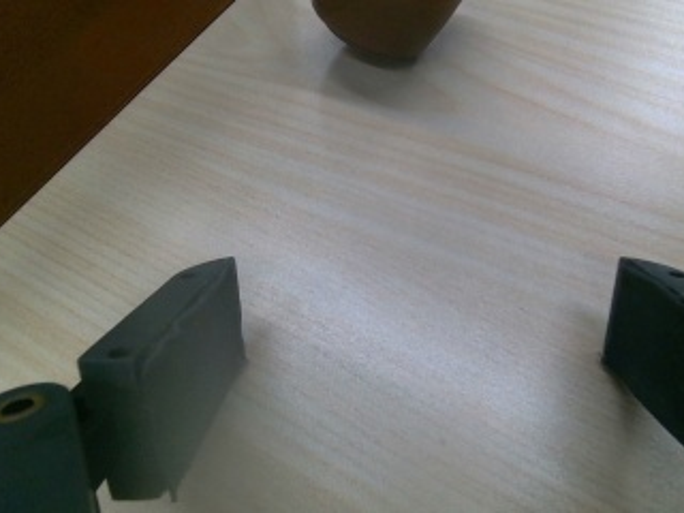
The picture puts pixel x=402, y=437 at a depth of 96 mm.
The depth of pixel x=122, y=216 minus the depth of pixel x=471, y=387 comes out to 29 mm.
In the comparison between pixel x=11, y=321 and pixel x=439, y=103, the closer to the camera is pixel x=11, y=321.
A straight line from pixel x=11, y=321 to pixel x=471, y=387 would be 108 mm long.
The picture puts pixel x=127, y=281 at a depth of 119 mm.
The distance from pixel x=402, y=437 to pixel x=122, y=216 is 91 mm.
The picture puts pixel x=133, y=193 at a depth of 132 mm.
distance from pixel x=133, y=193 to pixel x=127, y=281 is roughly 27 mm
